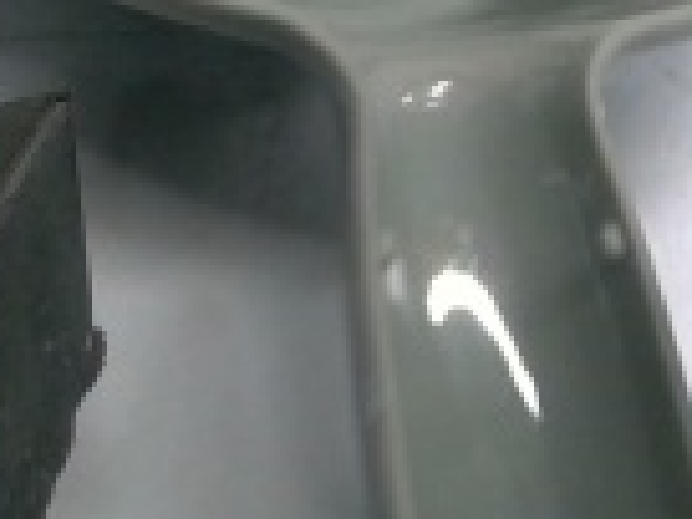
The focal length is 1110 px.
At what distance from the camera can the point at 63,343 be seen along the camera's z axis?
0.319 ft

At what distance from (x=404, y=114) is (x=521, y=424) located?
0.03 metres

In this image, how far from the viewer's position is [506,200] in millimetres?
99

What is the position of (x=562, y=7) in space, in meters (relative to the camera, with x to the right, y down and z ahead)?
(0.024, -0.028, 0.122)

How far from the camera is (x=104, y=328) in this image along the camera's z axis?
12.6cm

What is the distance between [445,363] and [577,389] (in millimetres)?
11

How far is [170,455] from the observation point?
0.396 ft

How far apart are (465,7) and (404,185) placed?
35 millimetres

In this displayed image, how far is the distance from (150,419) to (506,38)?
56mm

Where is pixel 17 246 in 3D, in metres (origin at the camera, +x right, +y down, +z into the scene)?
(-0.025, -0.001, 0.085)

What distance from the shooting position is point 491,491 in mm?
86

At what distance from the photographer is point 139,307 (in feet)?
0.42

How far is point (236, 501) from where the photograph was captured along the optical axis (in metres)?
0.12

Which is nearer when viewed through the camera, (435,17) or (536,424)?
(536,424)

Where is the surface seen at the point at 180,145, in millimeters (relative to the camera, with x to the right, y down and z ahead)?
(-20, -14, 136)

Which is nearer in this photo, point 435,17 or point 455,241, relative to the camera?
point 455,241

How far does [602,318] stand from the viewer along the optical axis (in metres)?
0.09

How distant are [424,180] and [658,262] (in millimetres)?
57

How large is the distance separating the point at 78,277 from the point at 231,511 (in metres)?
0.03

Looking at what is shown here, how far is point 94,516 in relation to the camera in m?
0.12
